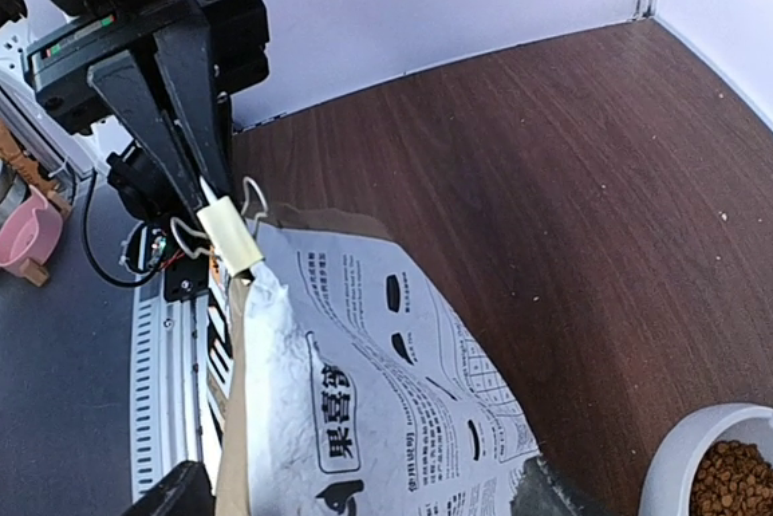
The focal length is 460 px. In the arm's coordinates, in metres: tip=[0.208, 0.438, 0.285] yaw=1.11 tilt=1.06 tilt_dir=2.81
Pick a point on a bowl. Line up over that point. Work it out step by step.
Bowl: pixel (733, 421)
Where the gripper would land: (388, 497)
Gap right in the picture: about 0.229 m
Gap up in the picture: about 0.022 m
Picture right, in the arm's axes = (cos(yaw), sin(yaw)) = (cos(1.11), sin(1.11)) = (0.445, 0.896)
Picture up, in the arm's axes = (-sin(yaw), cos(yaw)) = (-0.896, 0.445)
Move = gap right * picture right + gap up * picture up = 0.229 * (0.445, 0.896) + 0.022 * (-0.896, 0.445) = (0.082, 0.215) m
New position = tip + move = (0.208, 0.438) + (0.082, 0.215) = (0.290, 0.653) m
Length of the move = sqrt(0.082^2 + 0.215^2) = 0.230 m
Lined up to begin with (within 0.02 m)? 0.230 >= 0.02, so no
